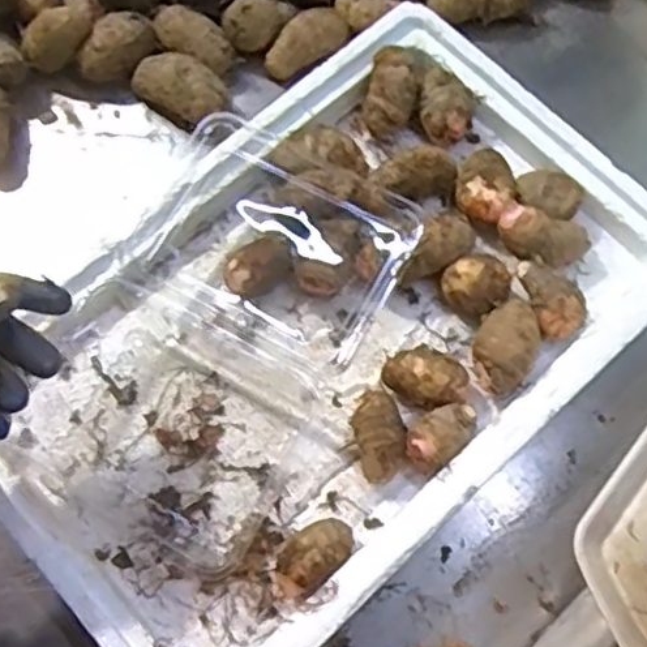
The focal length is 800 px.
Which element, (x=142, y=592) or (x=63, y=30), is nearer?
(x=142, y=592)

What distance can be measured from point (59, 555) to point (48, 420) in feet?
0.331

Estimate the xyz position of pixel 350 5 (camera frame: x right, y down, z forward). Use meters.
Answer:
(0.021, -0.254, 0.650)

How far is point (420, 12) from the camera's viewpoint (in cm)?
62.7

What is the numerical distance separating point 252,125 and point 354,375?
0.197m

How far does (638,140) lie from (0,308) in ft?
1.593

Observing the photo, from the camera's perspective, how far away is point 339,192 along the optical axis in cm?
56.2

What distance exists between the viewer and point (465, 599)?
51.7 cm

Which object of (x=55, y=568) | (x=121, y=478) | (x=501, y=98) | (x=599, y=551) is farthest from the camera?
(x=501, y=98)

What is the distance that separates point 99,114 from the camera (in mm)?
671

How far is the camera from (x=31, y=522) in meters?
0.493

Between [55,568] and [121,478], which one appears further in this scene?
[121,478]

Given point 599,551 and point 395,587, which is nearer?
point 599,551

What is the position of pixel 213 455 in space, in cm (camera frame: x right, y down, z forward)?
(-7.5, 9.0, 53.7)

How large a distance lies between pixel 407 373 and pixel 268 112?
22.4cm

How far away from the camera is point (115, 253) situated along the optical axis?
56.0 centimetres

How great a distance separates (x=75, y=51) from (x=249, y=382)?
0.313m

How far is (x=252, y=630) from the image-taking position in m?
0.498

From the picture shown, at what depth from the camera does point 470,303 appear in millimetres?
544

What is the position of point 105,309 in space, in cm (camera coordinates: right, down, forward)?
(-15.7, -1.0, 57.4)

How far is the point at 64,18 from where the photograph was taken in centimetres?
64.4

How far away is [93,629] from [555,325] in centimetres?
35.5

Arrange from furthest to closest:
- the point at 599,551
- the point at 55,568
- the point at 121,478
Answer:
the point at 121,478, the point at 55,568, the point at 599,551
